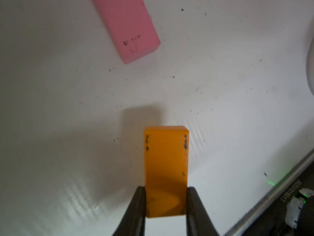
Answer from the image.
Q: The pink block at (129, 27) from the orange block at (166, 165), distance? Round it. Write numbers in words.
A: nine centimetres
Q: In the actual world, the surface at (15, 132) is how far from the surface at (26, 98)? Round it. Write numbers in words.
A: two centimetres
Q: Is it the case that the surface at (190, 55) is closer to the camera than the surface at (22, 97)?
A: no
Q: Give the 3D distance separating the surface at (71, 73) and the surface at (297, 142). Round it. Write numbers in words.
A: twenty-seven centimetres
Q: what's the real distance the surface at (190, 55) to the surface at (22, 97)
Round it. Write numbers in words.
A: twelve centimetres
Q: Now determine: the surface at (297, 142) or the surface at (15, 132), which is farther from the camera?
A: the surface at (297, 142)
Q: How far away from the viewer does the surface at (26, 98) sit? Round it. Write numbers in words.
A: nine centimetres
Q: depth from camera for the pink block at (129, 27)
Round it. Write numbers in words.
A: nine centimetres
